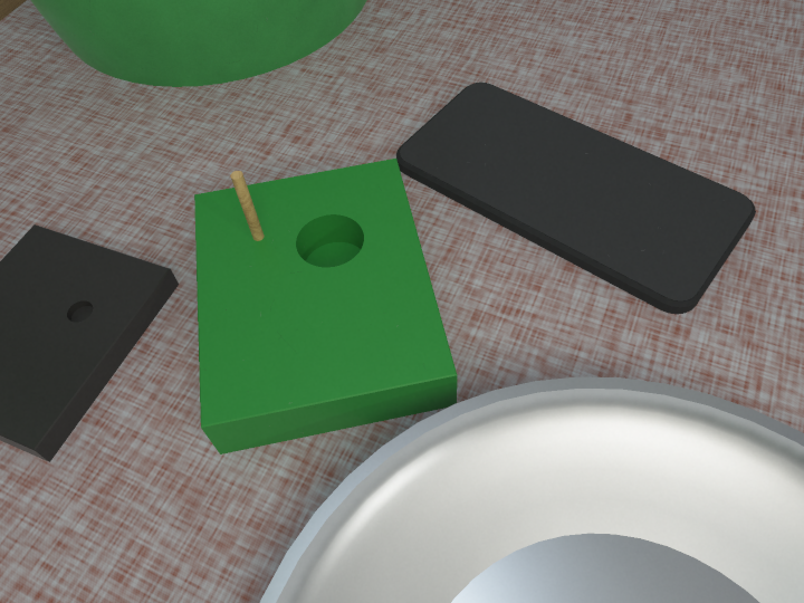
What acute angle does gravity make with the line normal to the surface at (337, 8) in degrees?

approximately 79 deg

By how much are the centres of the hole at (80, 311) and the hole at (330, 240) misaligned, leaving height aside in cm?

approximately 11 cm

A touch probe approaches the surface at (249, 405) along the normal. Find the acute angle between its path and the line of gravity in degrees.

approximately 0 deg

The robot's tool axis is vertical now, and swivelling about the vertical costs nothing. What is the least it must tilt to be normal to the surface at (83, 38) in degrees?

approximately 80 deg

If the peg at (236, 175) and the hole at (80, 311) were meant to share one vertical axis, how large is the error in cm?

approximately 8 cm

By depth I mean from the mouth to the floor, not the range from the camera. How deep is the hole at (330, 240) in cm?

approximately 2 cm

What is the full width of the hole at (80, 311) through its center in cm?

approximately 1 cm

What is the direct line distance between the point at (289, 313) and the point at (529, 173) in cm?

approximately 14 cm

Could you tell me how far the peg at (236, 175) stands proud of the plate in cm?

approximately 4 cm

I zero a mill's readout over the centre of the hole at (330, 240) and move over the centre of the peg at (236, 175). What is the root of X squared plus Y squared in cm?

approximately 3 cm

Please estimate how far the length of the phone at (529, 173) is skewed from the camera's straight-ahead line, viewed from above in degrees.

approximately 47 deg

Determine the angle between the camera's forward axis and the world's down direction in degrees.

approximately 35 deg

